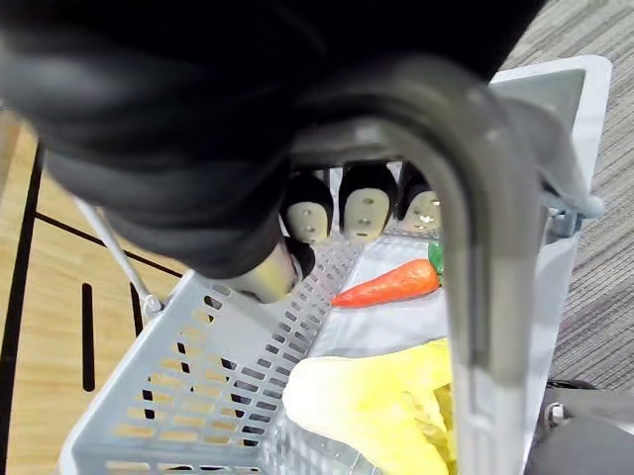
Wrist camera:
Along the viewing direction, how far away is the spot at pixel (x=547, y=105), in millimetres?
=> It's roughly 197 millimetres from the lens.
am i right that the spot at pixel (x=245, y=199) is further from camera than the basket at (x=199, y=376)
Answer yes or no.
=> no
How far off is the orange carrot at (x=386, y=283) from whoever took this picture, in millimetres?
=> Depth: 347 millimetres.
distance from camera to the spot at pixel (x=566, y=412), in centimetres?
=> About 9.2 centimetres from the camera.
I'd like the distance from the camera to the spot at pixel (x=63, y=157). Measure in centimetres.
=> 5.2 centimetres from the camera.
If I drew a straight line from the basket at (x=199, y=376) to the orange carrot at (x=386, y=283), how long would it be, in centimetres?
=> approx 22.0 centimetres
